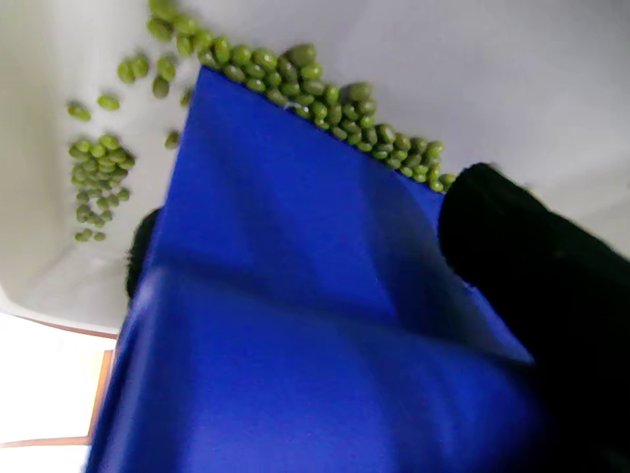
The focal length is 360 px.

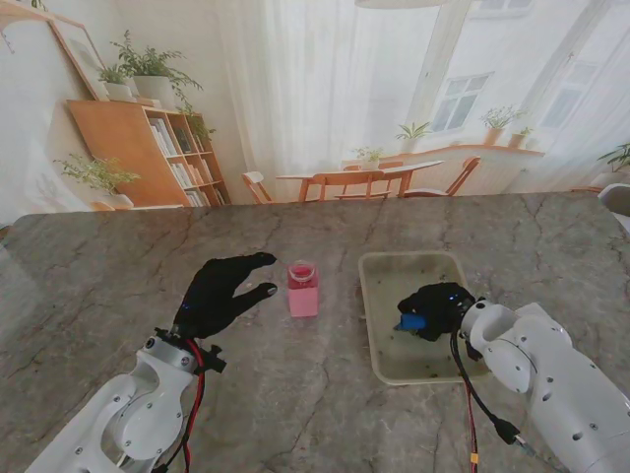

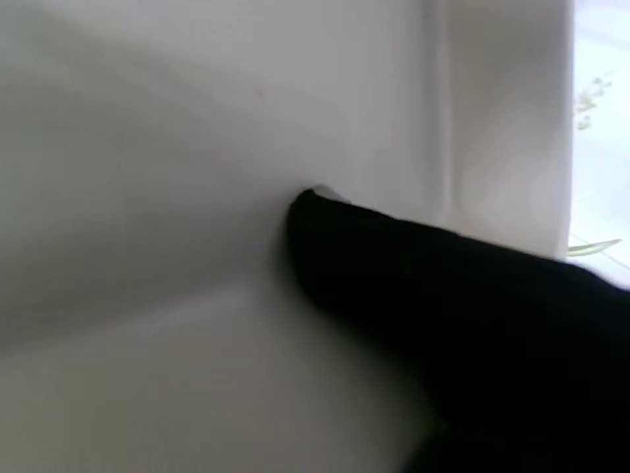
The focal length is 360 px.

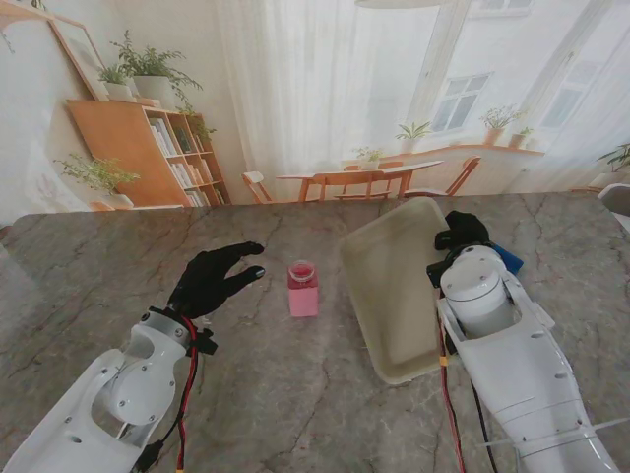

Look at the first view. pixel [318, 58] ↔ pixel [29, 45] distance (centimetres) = 7.2
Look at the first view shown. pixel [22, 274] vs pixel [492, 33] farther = pixel [22, 274]
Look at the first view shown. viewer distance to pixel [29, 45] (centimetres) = 9.1
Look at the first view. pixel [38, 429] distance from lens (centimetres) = 34.8
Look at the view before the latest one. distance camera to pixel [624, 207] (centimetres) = 24.4
